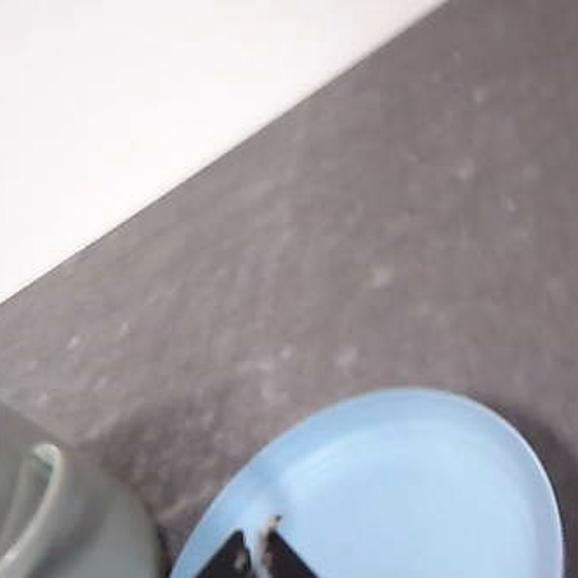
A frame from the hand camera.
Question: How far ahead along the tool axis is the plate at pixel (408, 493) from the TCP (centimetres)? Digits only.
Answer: 20.6

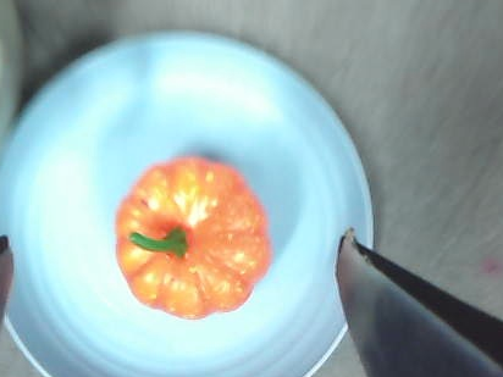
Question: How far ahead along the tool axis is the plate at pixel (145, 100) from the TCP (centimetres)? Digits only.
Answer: 19.4

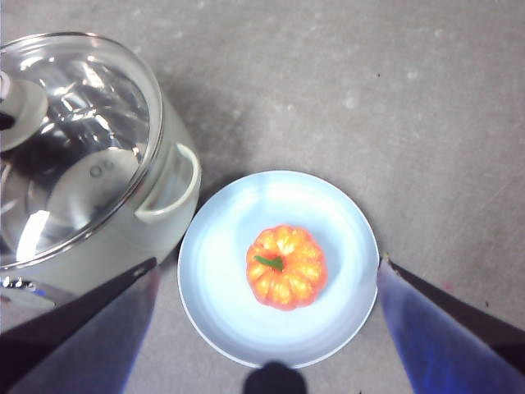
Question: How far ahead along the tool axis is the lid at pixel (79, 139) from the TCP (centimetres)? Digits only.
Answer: 31.4

